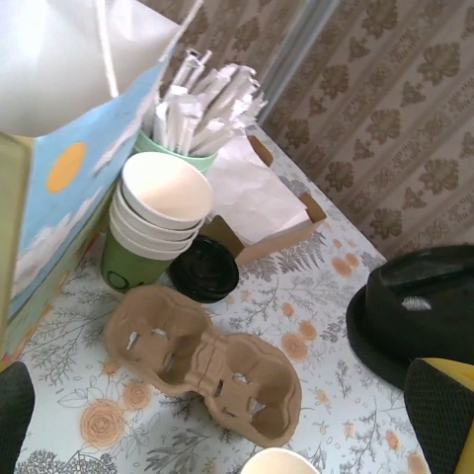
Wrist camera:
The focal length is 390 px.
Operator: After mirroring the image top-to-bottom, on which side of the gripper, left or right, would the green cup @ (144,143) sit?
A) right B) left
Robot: B
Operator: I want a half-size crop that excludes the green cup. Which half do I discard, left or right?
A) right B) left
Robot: B
